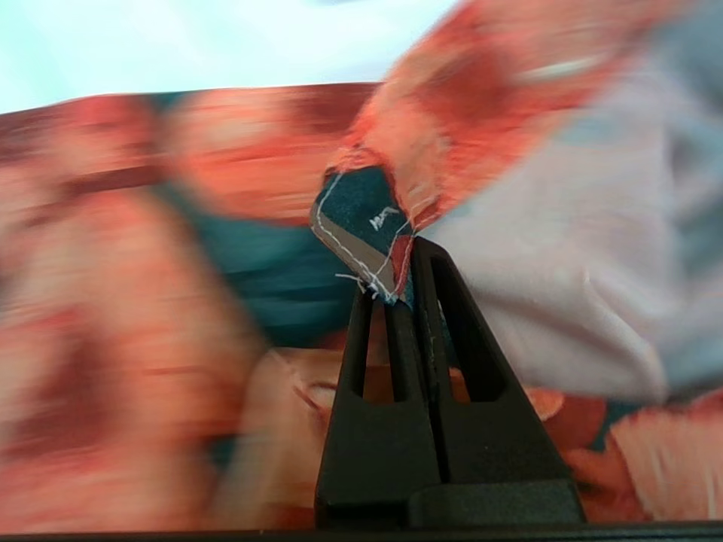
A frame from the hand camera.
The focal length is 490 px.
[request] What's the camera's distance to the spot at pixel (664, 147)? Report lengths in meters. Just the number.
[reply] 0.163
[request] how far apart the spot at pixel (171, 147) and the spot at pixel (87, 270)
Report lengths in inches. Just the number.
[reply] 2.0
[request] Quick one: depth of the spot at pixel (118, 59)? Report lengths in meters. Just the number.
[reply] 0.186
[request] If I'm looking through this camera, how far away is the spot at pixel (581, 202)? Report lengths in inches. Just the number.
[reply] 6.2
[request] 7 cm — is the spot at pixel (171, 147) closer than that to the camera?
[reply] no
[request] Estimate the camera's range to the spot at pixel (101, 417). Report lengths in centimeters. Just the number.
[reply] 13.8
